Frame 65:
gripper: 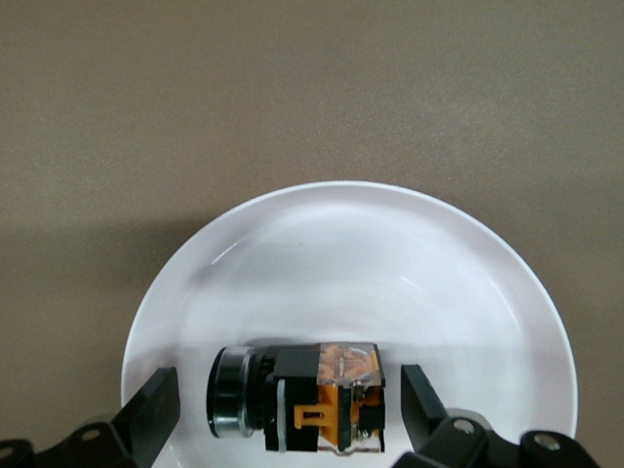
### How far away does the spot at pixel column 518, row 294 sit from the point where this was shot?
About 15.0 cm.

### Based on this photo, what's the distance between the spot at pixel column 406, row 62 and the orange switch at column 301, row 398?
About 13.8 cm.

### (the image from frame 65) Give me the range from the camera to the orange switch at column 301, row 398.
About 13.6 cm.

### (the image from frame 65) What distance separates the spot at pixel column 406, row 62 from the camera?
About 15.4 cm.

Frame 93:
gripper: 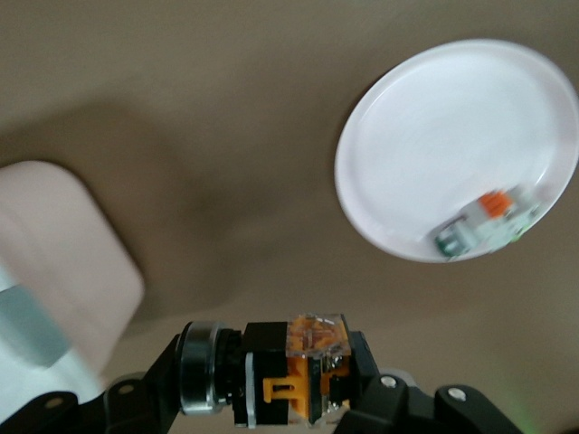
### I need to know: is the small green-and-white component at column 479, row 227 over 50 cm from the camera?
No.

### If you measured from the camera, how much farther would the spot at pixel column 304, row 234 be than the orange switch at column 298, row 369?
About 23.2 cm.

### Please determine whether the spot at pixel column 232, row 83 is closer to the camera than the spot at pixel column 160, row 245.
Yes.

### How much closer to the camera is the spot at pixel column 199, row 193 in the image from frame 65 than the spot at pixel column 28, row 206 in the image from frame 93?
12.0 cm.

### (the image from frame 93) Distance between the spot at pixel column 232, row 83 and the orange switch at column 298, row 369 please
About 24.2 cm.

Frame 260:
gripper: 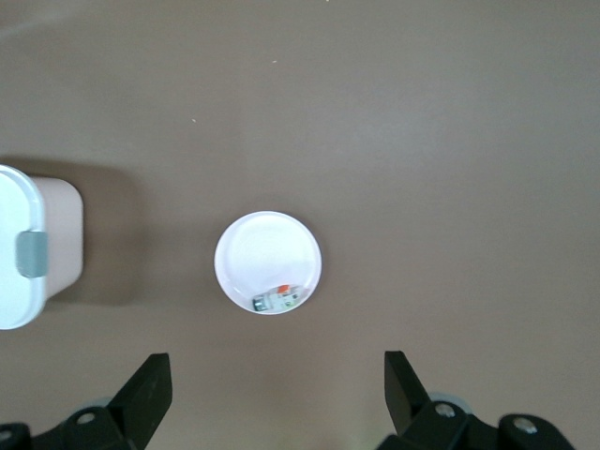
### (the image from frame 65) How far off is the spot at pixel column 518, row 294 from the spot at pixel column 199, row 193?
About 14.0 cm.

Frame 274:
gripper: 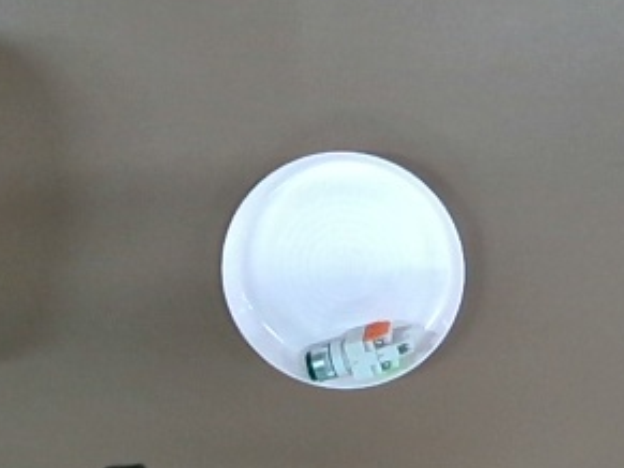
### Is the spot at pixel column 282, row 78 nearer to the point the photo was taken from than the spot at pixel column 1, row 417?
Yes.

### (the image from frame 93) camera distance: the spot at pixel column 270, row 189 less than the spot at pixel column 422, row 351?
Yes.

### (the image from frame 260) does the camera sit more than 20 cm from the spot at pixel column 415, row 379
No.

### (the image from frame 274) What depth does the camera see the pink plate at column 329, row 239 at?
About 64.8 cm.

